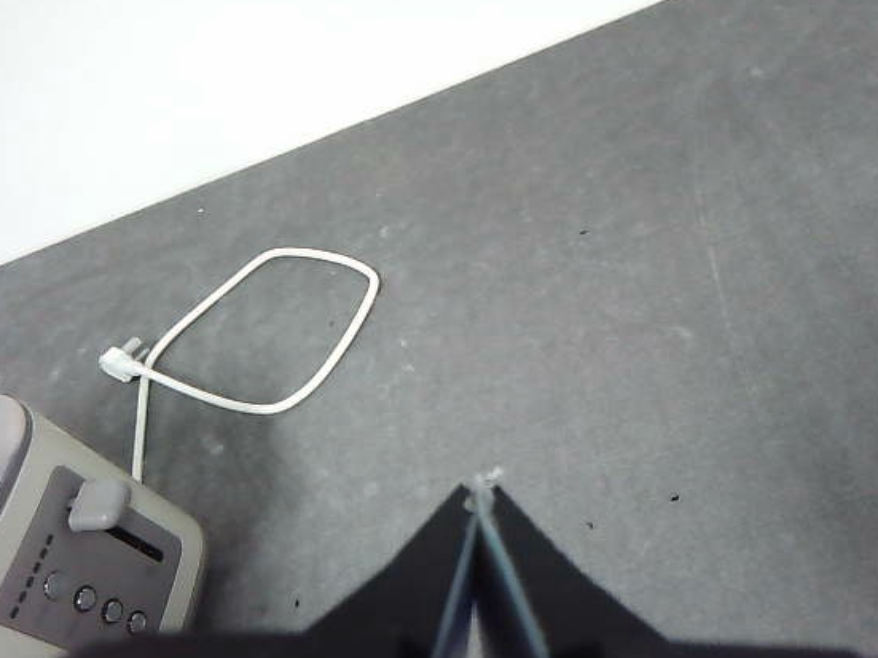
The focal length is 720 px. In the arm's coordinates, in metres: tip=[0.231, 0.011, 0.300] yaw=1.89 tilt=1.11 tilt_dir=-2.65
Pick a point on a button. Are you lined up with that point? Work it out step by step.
Button: at (86, 596)
Spot straight below the gripper: below the picture
Offset right in the picture ≈ -0.279 m
Offset up in the picture ≈ 0.084 m
Picture right, in the arm's axes = (cos(yaw), sin(yaw)) = (cos(1.89), sin(1.89)) = (-0.314, 0.949)
Picture up, in the arm's axes = (-sin(yaw), cos(yaw)) = (-0.949, -0.314)
Move = offset right × picture right + offset up × picture up = -0.279 × (-0.314, 0.949) + 0.084 × (-0.949, -0.314) = (0.008, -0.291) m
Goal = tip + move = (0.231, 0.011) + (0.008, -0.291) = (0.239, -0.280) m
Length of the move = √(0.008² + (-0.291)²) = 0.291 m
Lined up (within 0.02 m)? 0.291 ≥ 0.02, so no
